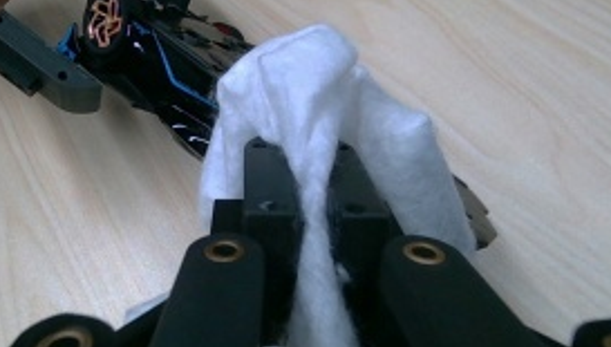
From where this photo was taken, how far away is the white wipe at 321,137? 92 mm
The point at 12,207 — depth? 192 mm
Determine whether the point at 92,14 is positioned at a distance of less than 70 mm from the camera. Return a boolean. false
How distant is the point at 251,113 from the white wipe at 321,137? 16 mm
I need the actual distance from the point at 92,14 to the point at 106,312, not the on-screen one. 104 mm
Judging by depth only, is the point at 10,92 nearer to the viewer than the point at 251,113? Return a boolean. false
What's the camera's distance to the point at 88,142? 204 mm
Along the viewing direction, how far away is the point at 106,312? 166 mm
